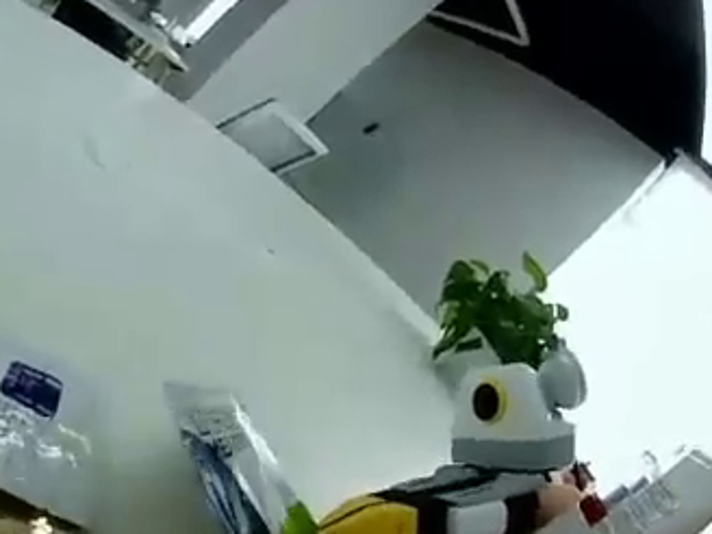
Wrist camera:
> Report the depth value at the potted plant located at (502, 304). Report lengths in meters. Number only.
0.947
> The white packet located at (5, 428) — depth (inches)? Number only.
4.1
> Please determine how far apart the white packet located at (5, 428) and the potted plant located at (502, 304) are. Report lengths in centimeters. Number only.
94.3
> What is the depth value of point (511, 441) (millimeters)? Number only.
254
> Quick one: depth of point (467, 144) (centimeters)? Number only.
302.2
